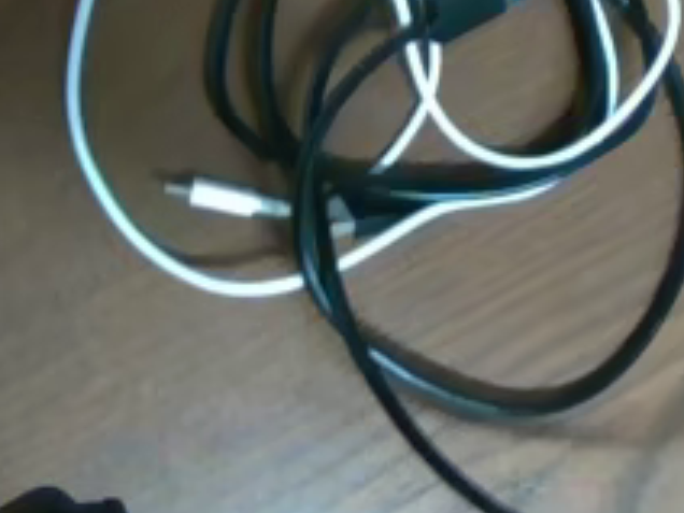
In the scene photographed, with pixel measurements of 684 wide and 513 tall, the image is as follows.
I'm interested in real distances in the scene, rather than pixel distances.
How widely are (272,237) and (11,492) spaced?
0.290 ft

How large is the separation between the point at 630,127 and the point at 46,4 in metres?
0.17

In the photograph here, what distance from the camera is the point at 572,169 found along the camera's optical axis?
31.5 centimetres

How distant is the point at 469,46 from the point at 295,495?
0.456 feet

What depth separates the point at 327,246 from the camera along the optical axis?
0.30 m

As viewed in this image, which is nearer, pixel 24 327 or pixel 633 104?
pixel 24 327

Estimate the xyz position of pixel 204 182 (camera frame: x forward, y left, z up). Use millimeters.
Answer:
(298, 35, 21)

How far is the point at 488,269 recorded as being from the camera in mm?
308

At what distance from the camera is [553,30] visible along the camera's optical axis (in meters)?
0.32

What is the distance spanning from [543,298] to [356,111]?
7.8cm

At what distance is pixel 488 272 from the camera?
12.15 inches

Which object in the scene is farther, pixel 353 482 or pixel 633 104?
pixel 633 104

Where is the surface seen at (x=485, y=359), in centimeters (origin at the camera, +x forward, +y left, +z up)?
(30.4, -4.2, -3.0)

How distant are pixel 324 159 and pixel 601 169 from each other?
0.281 feet

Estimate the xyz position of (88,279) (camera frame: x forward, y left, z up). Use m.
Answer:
(0.292, 0.063, -0.005)

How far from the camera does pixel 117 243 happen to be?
0.29 meters

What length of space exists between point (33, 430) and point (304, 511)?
70mm

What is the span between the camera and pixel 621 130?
31.9cm

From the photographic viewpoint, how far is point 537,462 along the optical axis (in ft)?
0.99

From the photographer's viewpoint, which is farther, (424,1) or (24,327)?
(424,1)

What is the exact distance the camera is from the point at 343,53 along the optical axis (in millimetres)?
312
